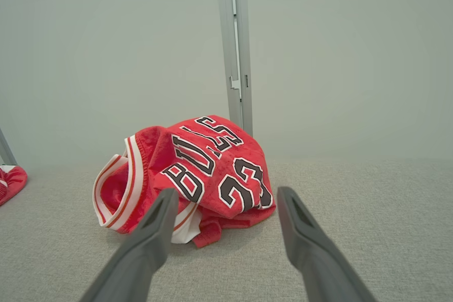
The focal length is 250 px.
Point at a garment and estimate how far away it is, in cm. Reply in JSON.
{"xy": [199, 156], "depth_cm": 26.5}
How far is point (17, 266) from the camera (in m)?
0.305
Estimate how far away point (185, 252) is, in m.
0.287
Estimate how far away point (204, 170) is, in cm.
26.0
